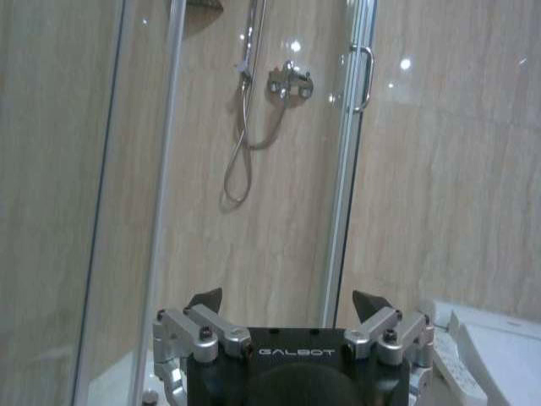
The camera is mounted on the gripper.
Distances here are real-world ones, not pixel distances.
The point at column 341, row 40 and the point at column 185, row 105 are 74 cm apart.
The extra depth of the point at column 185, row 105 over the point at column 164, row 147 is 73 cm.
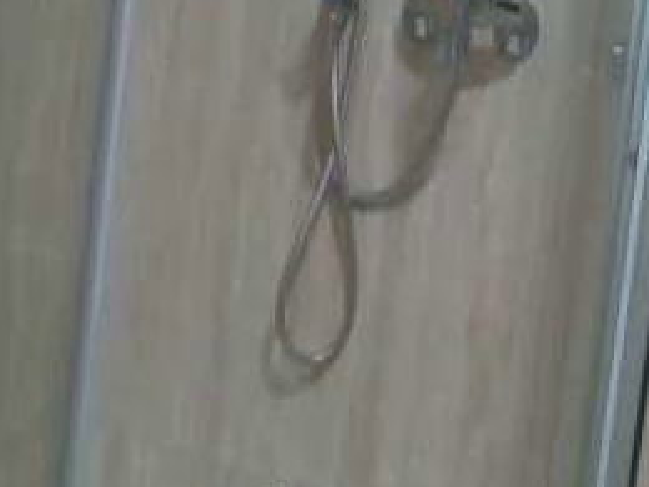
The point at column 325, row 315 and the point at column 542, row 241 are 35 cm apart.
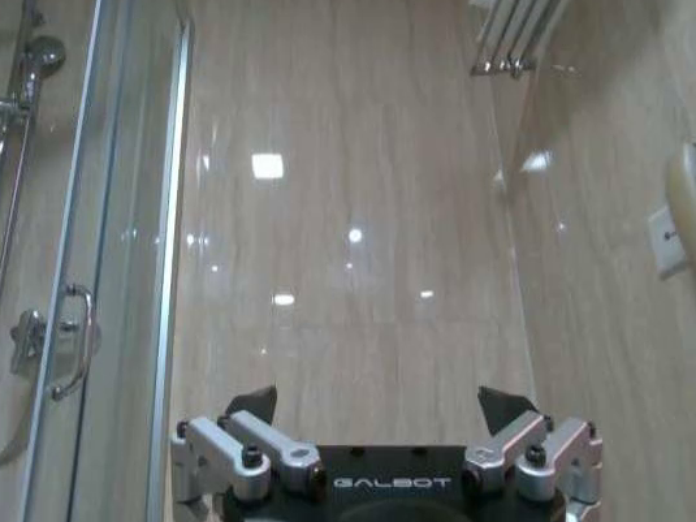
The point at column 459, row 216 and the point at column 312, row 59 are 67 cm apart.
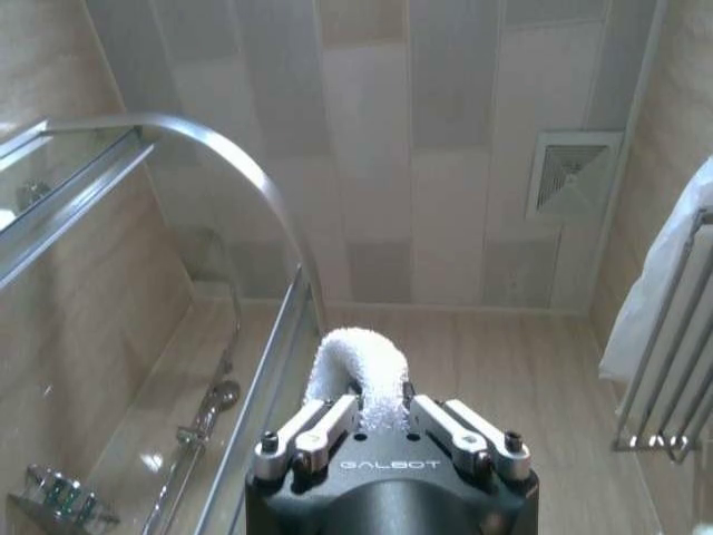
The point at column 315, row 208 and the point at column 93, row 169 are 82 cm apart.
